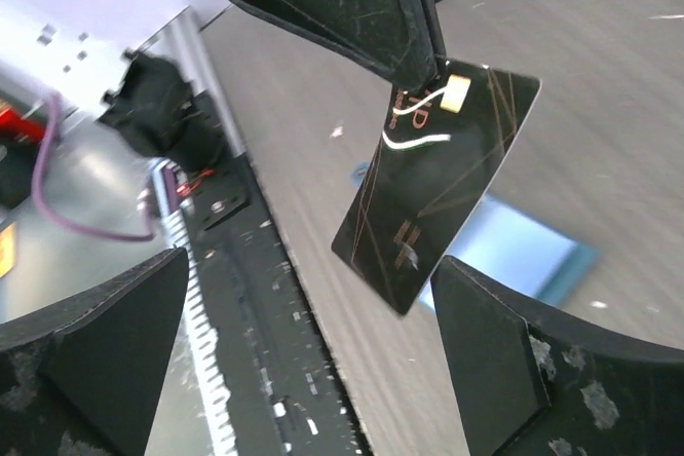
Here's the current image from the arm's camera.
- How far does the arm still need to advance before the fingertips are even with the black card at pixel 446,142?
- Looks like 0.031 m.
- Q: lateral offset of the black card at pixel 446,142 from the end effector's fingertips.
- Close to 0.048 m right.
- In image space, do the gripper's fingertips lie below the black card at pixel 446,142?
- Yes.
